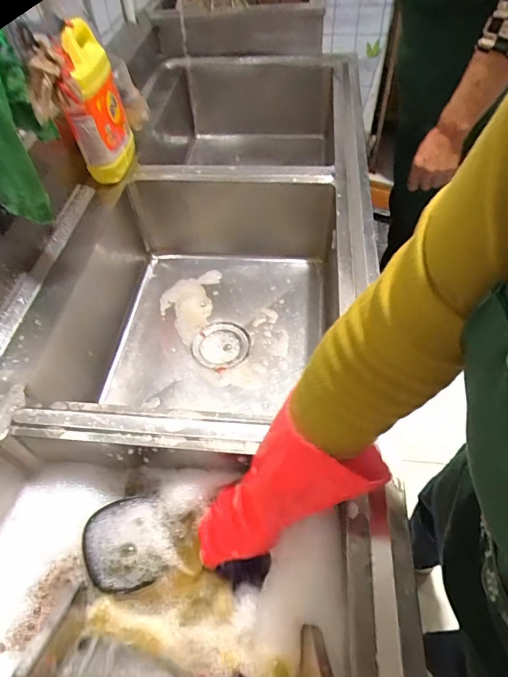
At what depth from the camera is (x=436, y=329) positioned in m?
0.271

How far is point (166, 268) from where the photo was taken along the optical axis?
3.136ft

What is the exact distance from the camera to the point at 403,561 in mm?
407

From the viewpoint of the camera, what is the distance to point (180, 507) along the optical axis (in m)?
0.538

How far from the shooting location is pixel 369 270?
0.662 m

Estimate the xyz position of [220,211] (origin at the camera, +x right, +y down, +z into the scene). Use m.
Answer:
(-0.068, -0.261, 0.878)

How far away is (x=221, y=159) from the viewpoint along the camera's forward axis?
1255 mm

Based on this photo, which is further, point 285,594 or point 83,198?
point 83,198

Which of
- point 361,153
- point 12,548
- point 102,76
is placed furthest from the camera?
point 361,153

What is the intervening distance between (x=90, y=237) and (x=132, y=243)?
0.123 metres

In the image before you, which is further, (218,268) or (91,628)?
(218,268)

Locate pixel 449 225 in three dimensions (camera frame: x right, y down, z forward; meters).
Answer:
(0.112, -0.064, 0.243)

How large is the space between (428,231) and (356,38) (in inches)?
82.99

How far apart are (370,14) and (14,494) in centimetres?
225.6

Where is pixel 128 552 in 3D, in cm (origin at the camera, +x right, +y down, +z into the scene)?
(-15.5, 26.4, 52.8)

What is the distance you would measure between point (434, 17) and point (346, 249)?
0.562 metres

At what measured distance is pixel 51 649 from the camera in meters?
0.430

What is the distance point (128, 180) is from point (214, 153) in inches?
20.03

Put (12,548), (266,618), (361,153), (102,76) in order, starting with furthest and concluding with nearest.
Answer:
(361,153)
(102,76)
(12,548)
(266,618)

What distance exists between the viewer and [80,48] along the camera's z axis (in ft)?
2.241

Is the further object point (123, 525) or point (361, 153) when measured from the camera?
point (361, 153)

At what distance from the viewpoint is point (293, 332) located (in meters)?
0.836
